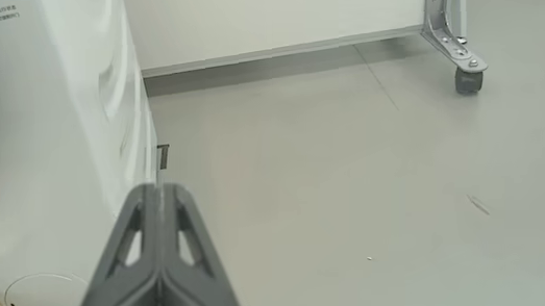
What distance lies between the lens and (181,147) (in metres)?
0.93

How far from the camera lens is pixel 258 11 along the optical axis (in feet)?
3.31

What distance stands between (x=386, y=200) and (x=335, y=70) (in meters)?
0.43

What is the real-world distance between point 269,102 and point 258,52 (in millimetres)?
103

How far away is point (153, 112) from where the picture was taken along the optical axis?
3.450ft

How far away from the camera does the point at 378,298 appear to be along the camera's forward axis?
61.6 cm

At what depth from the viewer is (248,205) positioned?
2.536 ft

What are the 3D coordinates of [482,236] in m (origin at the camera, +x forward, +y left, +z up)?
(0.693, -0.249, -0.104)

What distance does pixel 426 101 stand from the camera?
975 mm

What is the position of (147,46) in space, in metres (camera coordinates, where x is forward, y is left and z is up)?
(0.999, 0.247, 0.215)

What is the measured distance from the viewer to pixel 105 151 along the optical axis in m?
0.46

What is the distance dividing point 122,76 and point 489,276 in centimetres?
50.0

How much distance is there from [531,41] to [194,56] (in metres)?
0.64

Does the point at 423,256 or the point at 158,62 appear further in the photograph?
the point at 158,62

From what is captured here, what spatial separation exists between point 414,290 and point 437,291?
0.076ft

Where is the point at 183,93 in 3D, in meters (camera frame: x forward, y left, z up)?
(1.110, 0.193, 0.133)

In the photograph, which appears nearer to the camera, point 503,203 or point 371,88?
point 503,203

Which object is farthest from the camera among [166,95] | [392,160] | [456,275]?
[166,95]

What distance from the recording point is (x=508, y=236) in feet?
2.27

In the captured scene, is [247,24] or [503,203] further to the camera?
[247,24]

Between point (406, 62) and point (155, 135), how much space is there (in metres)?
0.52

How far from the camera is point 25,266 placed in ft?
1.61

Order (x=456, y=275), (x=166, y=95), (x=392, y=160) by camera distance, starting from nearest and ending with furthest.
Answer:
1. (x=456, y=275)
2. (x=392, y=160)
3. (x=166, y=95)
